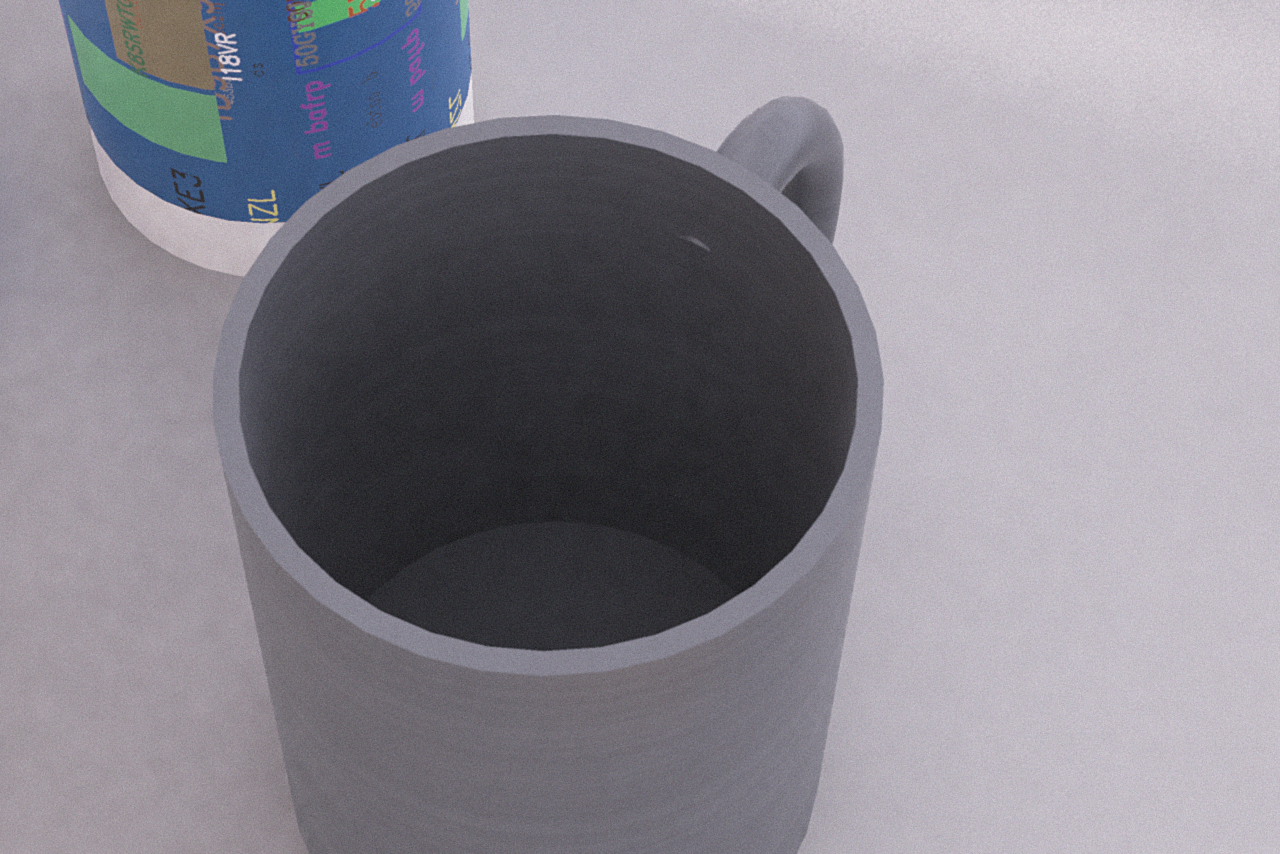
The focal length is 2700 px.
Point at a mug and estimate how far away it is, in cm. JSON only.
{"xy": [556, 486], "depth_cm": 40.2}
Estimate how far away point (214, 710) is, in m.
0.40
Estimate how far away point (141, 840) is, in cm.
38.5
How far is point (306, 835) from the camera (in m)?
0.38
